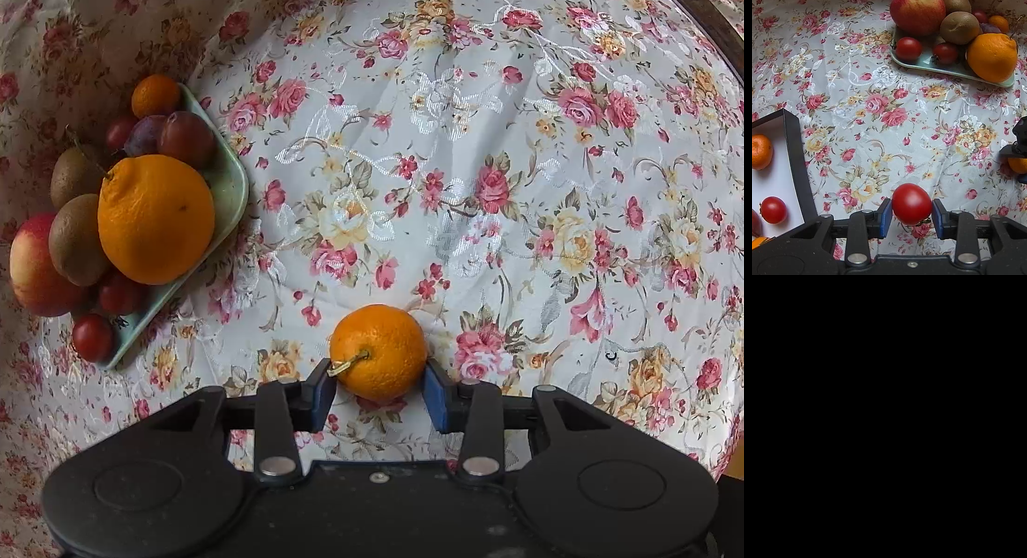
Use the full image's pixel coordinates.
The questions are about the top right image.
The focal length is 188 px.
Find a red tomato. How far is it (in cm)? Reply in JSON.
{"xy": [911, 203], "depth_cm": 13.8}
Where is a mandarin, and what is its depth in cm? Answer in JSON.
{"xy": [1023, 165], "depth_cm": 19.8}
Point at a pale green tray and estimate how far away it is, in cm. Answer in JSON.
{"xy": [951, 69], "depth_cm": 22.7}
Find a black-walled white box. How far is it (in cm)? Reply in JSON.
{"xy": [793, 156], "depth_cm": 16.7}
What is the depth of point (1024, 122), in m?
0.145
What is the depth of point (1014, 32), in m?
0.242
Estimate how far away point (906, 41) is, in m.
0.200
